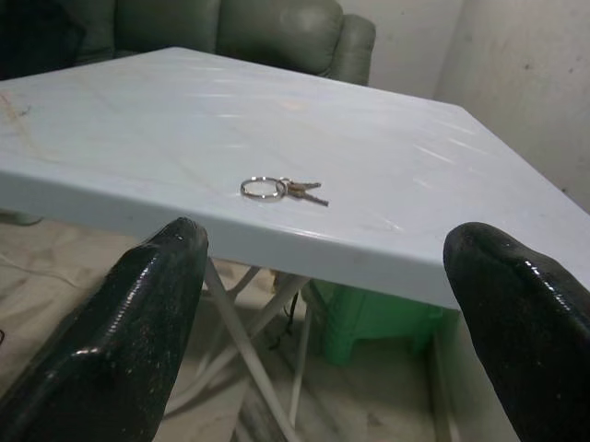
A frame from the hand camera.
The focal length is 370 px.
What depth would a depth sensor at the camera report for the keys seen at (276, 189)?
about 359 mm
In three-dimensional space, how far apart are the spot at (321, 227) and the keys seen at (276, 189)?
about 71 mm
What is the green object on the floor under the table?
It looks like a green plastic stool.
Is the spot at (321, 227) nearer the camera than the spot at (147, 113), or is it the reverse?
the spot at (321, 227)
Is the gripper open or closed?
The gripper is open, with a wide gap between its two black fingers.
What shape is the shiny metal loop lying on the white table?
It is a round ring.
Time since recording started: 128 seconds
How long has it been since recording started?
128 seconds
